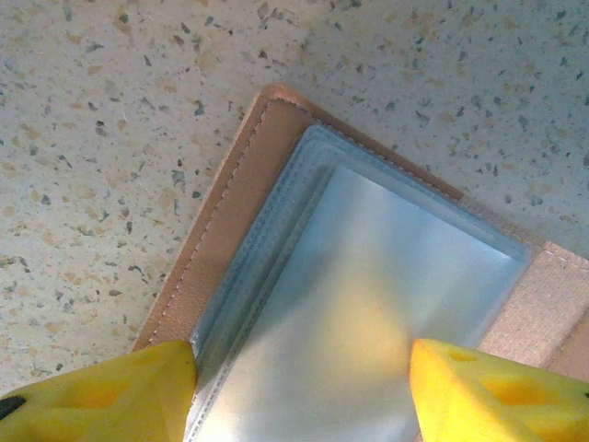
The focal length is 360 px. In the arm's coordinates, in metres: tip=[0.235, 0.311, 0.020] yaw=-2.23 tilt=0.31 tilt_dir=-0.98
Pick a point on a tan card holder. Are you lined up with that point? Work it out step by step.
Tan card holder: at (540, 327)
Going straight down, the gripper lands at: (298, 343)
Error right in the picture ≈ 0.075 m
Error up in the picture ≈ -0.001 m
Picture right, in the arm's axes = (cos(yaw), sin(yaw)) = (cos(-2.23), sin(-2.23)) = (-0.612, -0.790)
Picture up, in the arm's axes = (-sin(yaw), cos(yaw)) = (0.790, -0.612)
Move = error right × picture right + error up × picture up = 0.075 × (-0.612, -0.790) + (-0.001) × (0.790, -0.612) = (-0.047, -0.059) m
New position = tip + move = (0.235, 0.311) + (-0.047, -0.059) = (0.188, 0.252) m
Length of the move = √((-0.047)² + (-0.059)²) = 0.075 m
Lined up (within 0.02 m)? 0.075 ≥ 0.02, so no
